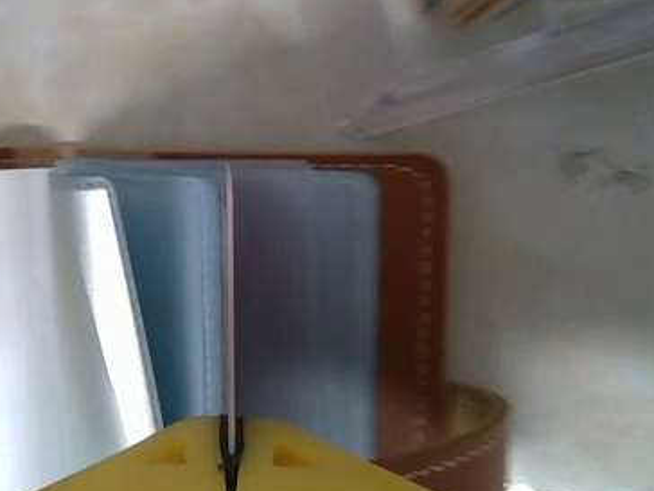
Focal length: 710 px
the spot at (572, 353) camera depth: 0.14 metres
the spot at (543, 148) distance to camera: 0.13 metres
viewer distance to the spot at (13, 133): 0.16 metres
